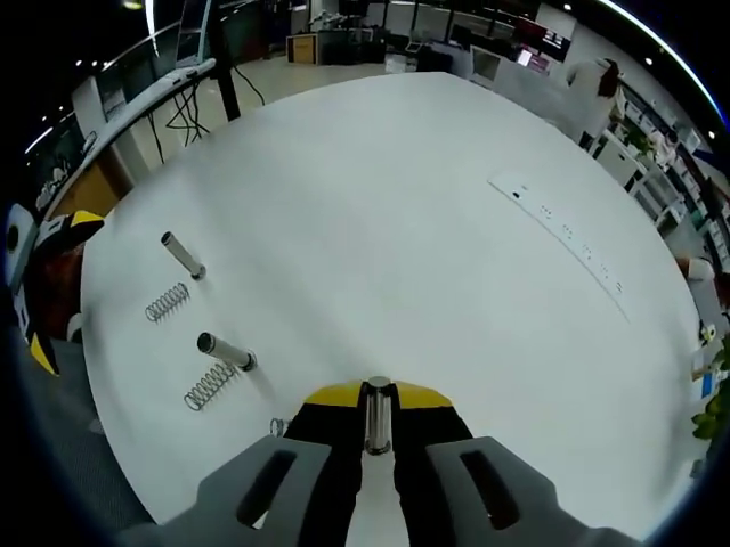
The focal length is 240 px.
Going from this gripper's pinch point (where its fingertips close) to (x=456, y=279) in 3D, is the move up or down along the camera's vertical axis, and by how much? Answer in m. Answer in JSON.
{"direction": "up", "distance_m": 0.061}

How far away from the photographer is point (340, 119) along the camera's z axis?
0.333 m

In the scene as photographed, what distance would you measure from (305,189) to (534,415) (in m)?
0.312

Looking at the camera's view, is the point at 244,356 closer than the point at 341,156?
Yes

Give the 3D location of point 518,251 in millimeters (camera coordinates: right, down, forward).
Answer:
(153, -29, 224)

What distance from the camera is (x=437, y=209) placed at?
0.241 m

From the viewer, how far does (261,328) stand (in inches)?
6.61

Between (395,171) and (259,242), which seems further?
(395,171)

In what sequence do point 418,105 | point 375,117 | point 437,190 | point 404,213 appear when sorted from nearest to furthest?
point 404,213 → point 437,190 → point 375,117 → point 418,105

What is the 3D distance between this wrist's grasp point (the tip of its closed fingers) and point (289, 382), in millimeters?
70

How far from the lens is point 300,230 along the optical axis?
214mm

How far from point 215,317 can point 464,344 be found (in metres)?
0.203

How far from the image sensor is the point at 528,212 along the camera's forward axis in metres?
0.259

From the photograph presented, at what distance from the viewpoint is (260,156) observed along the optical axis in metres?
0.273

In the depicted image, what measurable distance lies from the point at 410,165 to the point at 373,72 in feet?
13.859

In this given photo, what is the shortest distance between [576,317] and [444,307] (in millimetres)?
163

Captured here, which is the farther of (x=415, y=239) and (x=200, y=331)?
(x=415, y=239)

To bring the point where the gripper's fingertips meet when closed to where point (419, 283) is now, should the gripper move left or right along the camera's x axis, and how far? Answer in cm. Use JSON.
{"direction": "right", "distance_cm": 3.3}

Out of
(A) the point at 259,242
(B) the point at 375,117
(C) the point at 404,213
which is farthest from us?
(B) the point at 375,117

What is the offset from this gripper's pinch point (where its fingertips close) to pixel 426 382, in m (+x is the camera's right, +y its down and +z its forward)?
(0.033, 0.012, 0.033)

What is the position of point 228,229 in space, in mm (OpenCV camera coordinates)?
(-148, -50, 210)

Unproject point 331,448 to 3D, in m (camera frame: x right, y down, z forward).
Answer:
(-0.013, 0.051, 0.059)

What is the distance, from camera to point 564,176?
0.338 metres

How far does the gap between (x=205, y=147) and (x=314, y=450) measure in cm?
45.6

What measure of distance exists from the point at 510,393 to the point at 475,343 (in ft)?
0.176

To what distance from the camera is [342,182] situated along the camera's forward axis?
25.0cm

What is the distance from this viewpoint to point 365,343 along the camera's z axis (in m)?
0.170
